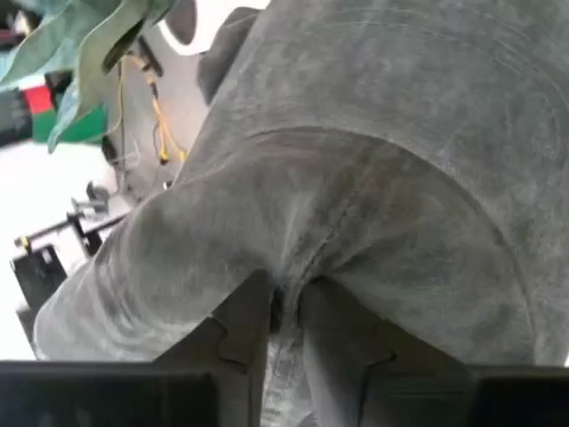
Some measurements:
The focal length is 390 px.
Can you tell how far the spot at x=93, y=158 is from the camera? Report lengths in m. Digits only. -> 4.998
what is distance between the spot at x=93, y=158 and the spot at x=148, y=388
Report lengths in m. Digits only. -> 5.653
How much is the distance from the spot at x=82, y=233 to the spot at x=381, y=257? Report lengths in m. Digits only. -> 3.689
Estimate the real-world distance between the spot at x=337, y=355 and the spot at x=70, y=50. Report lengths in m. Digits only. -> 0.285
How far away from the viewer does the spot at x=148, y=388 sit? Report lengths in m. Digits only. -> 0.034
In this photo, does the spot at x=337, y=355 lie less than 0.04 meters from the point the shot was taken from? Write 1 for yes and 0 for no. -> 0
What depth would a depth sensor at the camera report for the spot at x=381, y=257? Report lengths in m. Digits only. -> 0.100
